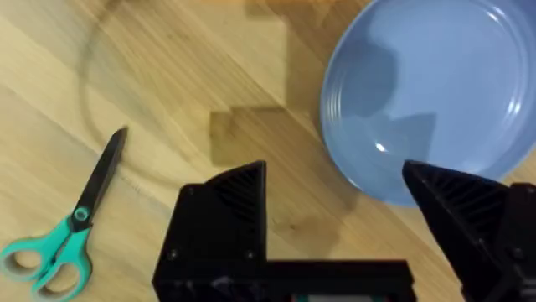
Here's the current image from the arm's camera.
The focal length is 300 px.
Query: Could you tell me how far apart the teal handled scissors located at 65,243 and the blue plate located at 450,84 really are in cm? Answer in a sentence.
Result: From the teal handled scissors located at 65,243 to the blue plate located at 450,84 it is 37.0 cm.
